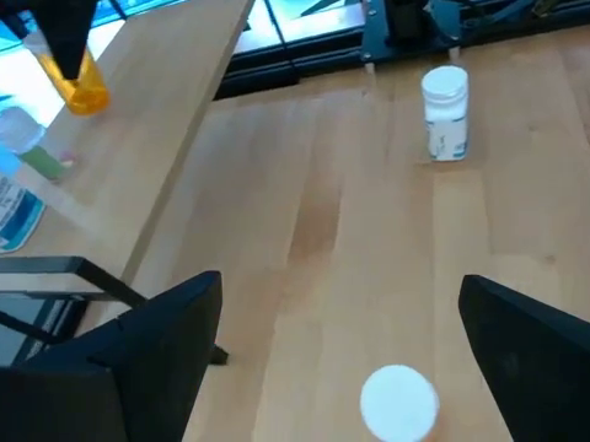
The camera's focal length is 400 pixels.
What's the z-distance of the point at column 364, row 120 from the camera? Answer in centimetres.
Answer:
I'd say 49.0cm.
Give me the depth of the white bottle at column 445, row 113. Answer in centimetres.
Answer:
Roughly 36.2cm from the viewpoint.
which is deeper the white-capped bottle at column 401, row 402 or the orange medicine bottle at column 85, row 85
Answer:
The orange medicine bottle is farther.
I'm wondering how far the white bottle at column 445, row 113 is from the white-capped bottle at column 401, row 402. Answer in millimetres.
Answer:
My estimate is 255mm.
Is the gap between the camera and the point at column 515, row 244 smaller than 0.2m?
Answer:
no
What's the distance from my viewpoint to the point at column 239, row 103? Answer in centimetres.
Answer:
The depth is 60.7cm.
